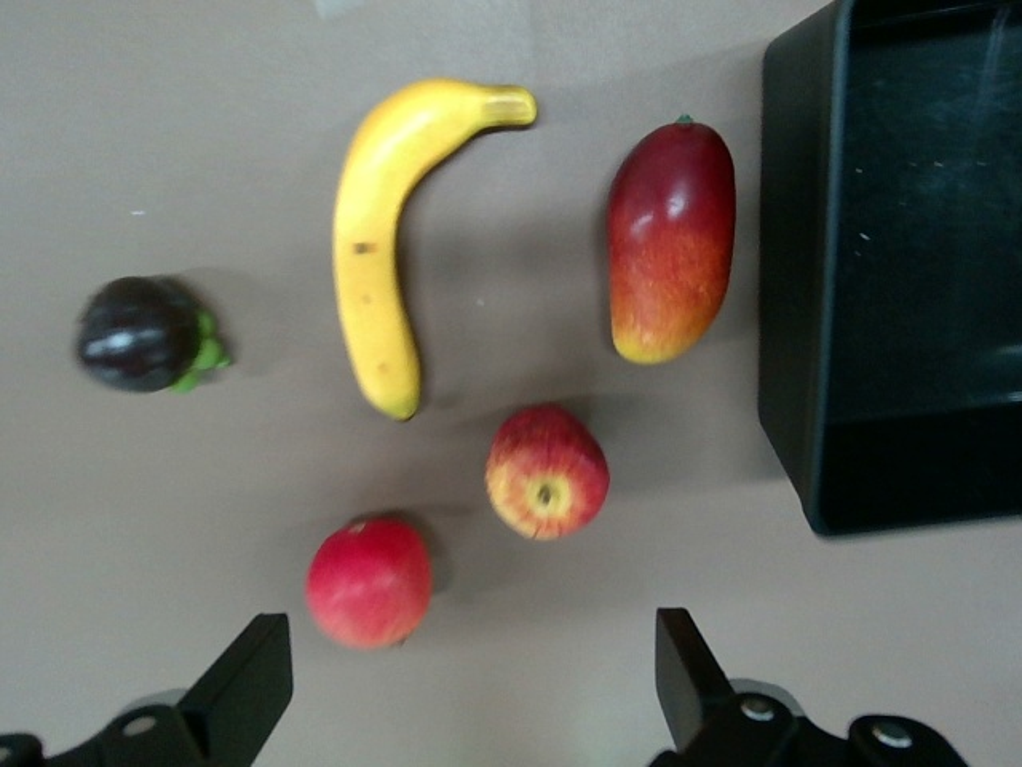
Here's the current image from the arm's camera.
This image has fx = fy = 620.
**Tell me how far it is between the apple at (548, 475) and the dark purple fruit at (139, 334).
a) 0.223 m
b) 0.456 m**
a

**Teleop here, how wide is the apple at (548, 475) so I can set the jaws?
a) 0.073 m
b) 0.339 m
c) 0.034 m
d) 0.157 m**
a

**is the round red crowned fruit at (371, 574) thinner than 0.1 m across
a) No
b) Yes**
b

